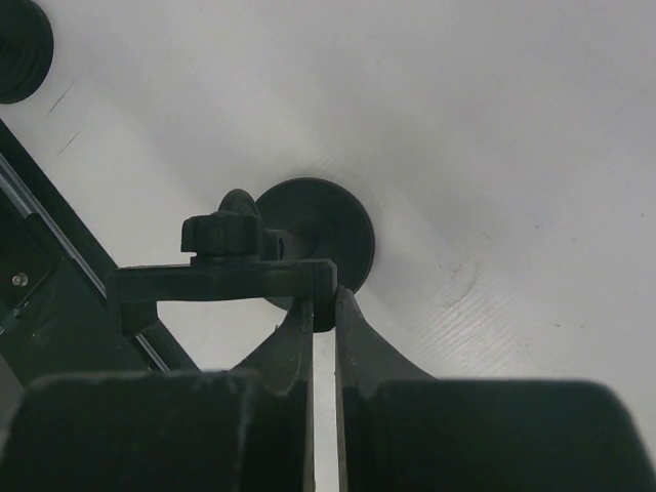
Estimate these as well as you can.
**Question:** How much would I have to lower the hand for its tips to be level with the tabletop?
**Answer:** The tips are 18.9 centimeters up.

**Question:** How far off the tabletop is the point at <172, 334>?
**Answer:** It's 0.0 centimeters up.

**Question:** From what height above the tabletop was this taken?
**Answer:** It's 33.5 centimeters up.

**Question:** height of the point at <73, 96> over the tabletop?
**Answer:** Its height is 0.0 centimeters.

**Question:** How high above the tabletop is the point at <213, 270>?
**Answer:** Its height is 22.1 centimeters.

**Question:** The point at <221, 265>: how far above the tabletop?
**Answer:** It's 21.8 centimeters up.

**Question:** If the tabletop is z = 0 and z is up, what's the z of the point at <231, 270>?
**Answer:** Its height is 21.9 centimeters.

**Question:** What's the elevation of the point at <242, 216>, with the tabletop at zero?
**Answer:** It's 21.2 centimeters up.

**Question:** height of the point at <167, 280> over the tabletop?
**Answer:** It's 22.4 centimeters up.

